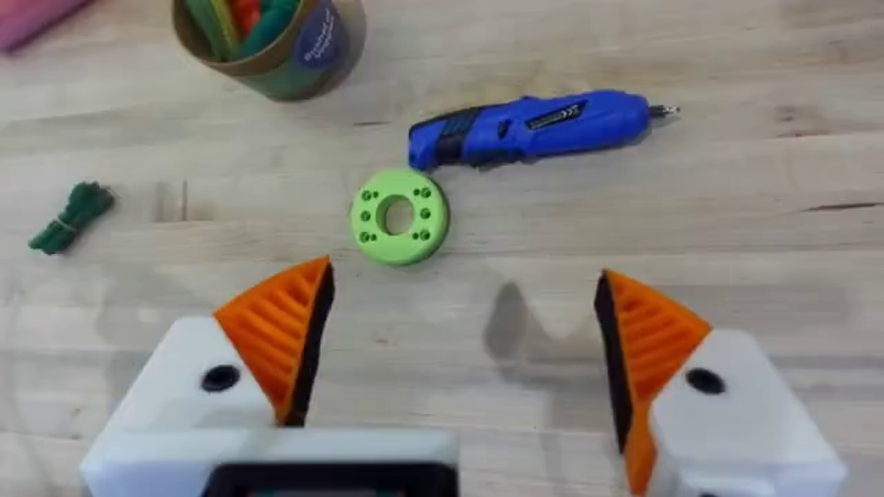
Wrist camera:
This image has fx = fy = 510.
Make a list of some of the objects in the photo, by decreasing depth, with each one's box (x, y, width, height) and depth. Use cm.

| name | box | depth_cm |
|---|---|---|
| green cord bundle | [29, 182, 86, 73] | 55.6 |
| cardboard cup | [173, 0, 175, 101] | 45.9 |
| green plastic ring | [349, 170, 100, 95] | 44.5 |
| blue electric screwdriver | [409, 90, 271, 81] | 41.5 |

